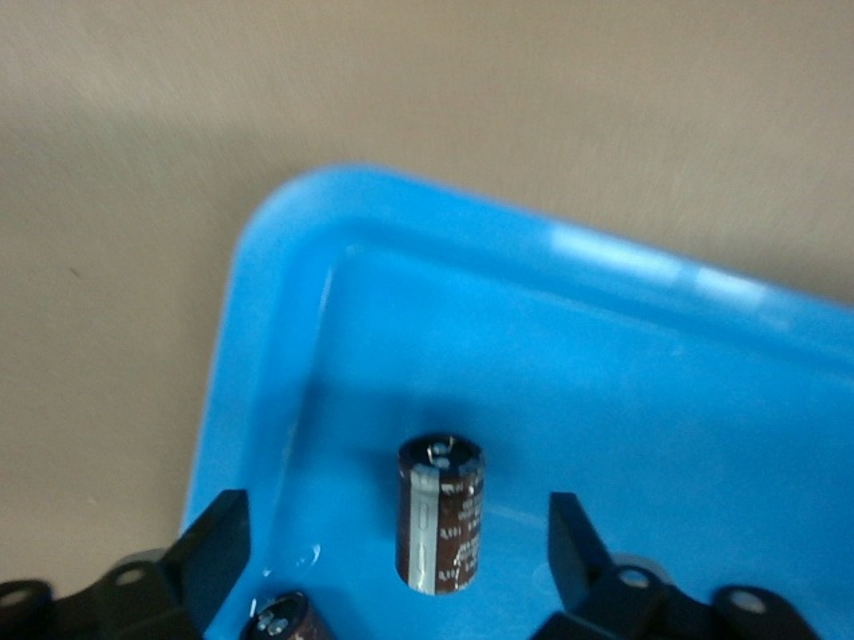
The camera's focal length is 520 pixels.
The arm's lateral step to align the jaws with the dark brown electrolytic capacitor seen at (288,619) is 0.043 meters left.
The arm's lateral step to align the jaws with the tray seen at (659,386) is 0.093 meters right.
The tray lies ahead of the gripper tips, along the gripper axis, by 0.026 meters.
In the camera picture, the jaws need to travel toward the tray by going up.
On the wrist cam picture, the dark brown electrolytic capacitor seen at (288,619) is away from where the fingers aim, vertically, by 0.050 meters down.
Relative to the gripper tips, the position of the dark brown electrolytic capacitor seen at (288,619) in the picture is lower.
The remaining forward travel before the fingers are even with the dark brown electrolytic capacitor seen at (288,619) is 0.023 meters.
